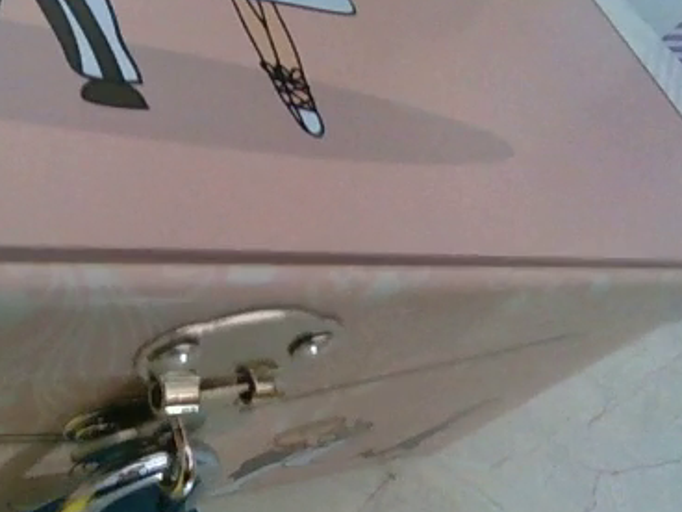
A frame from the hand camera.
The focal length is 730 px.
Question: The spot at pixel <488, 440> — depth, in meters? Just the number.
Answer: 0.203

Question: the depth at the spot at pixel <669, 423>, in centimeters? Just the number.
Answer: 26.5

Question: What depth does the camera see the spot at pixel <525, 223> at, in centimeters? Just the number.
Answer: 10.3

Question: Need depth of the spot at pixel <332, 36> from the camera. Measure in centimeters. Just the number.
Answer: 10.3

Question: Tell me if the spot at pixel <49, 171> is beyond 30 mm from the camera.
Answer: yes

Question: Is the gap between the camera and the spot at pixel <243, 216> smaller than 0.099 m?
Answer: yes

